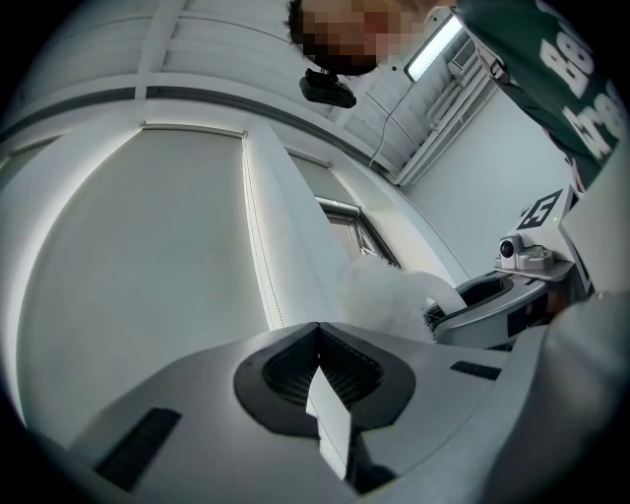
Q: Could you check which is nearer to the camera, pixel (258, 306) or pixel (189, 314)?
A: Pixel (189, 314), by the look of it.
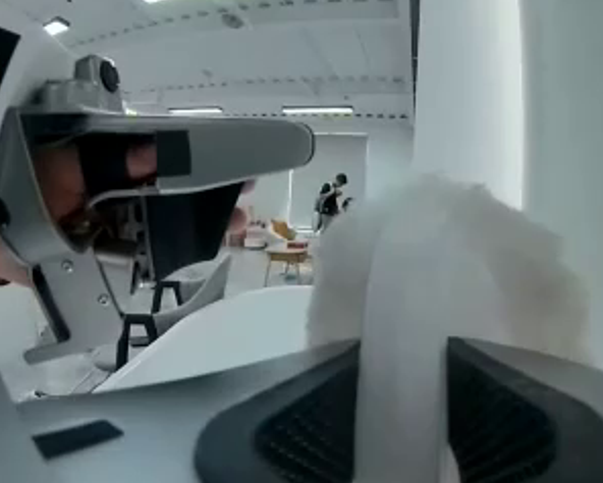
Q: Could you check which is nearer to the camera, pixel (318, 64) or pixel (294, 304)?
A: Pixel (294, 304), by the look of it.
